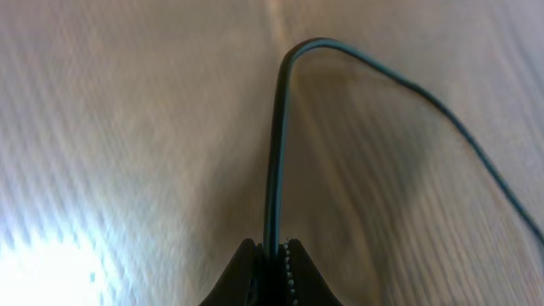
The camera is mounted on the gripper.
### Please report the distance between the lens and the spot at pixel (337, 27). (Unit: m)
The spot at pixel (337, 27) sits about 0.189 m away.

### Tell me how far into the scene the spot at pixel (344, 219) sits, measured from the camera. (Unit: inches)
6.8 in or so.

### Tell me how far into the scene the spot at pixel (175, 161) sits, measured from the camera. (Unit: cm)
Its depth is about 14.7 cm.

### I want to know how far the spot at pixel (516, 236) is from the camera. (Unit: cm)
It's 21.9 cm away.

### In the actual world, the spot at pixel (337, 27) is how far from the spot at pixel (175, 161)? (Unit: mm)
Best guess: 133 mm.

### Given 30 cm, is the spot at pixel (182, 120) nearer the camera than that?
Yes.

